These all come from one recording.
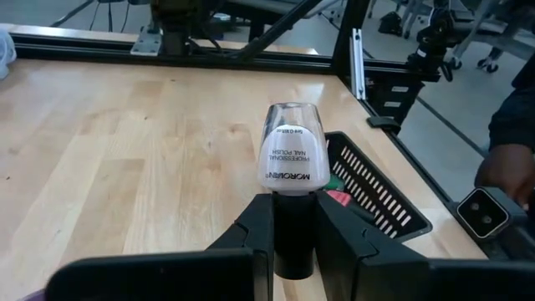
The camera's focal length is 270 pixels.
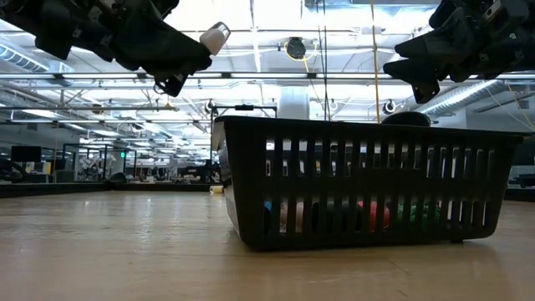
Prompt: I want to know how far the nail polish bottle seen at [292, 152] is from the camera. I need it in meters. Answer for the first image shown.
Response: 0.090m

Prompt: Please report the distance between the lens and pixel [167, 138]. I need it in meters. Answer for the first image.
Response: 0.376m

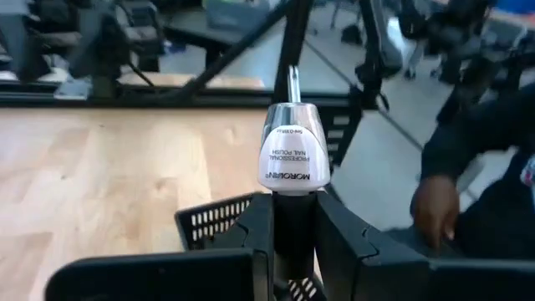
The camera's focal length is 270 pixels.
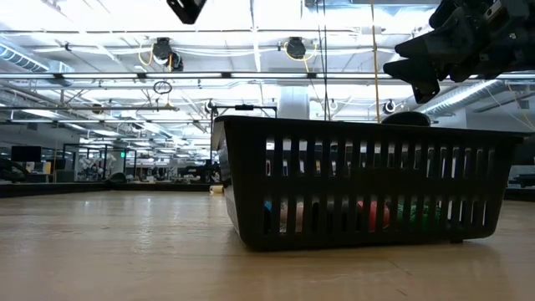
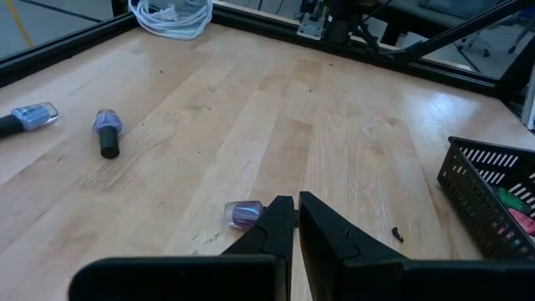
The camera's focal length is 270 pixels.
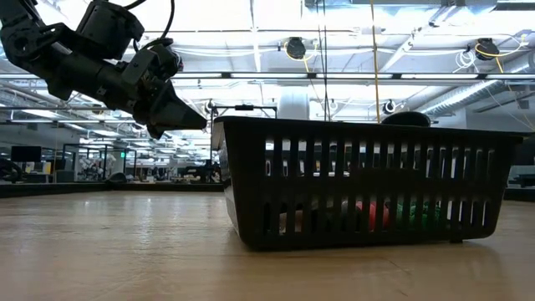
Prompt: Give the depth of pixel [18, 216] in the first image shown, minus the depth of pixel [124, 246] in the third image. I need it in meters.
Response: -0.061m

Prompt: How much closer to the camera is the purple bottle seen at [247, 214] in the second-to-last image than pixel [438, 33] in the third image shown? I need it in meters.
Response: 0.289m

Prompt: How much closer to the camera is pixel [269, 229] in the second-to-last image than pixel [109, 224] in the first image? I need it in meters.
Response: 0.191m

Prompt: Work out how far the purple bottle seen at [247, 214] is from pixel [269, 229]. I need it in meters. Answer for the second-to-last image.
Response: 0.150m

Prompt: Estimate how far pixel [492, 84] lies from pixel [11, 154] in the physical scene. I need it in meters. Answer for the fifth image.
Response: 0.781m

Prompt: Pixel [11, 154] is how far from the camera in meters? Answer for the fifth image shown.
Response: 0.235m

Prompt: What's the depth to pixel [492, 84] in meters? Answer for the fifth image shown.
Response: 0.562m

